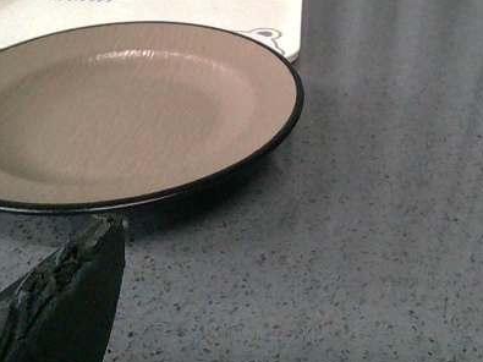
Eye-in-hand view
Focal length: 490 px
> How far must you still advance to be level with the plate at pixel 117,115?
That'd be 20.8 centimeters.
> Left or right: where is the plate at pixel 117,115 relative to the jaws?
Pretty sure it's left.
